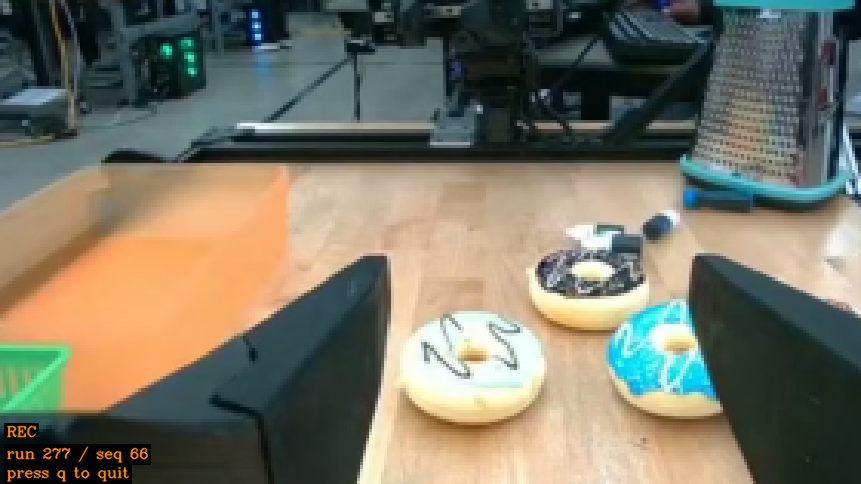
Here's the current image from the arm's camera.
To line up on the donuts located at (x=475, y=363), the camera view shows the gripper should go down.
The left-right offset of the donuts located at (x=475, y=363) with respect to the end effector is 0.013 m to the left.
